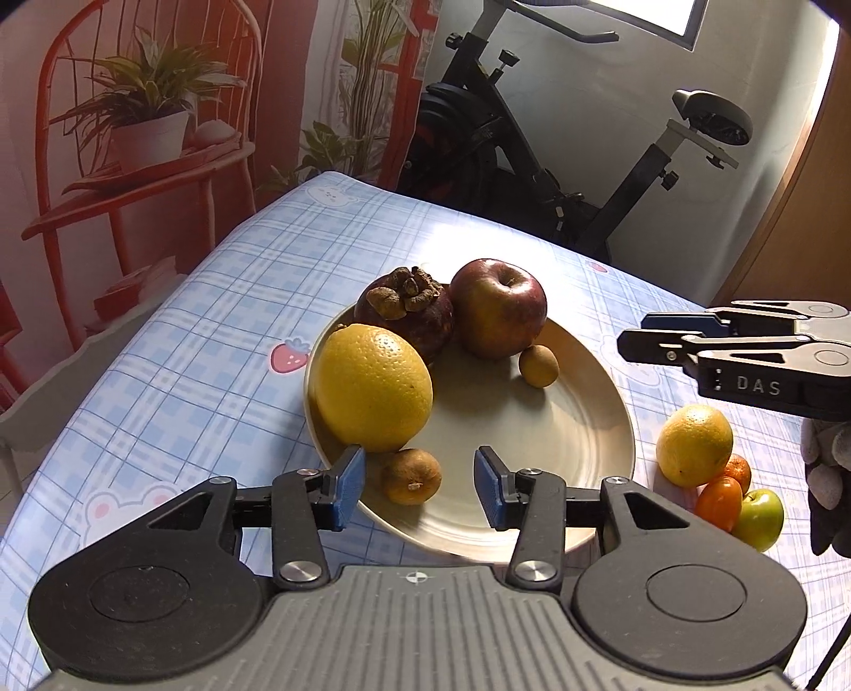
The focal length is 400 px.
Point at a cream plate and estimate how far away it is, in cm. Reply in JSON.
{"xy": [572, 428], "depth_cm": 23.2}
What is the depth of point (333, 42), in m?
0.572
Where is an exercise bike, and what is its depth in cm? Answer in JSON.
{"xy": [465, 120], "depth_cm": 91.8}
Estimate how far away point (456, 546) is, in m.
0.159
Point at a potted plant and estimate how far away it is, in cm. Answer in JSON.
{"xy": [146, 101], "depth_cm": 38.5}
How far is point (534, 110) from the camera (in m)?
0.996
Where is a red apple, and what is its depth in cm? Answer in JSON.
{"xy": [498, 301], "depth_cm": 22.0}
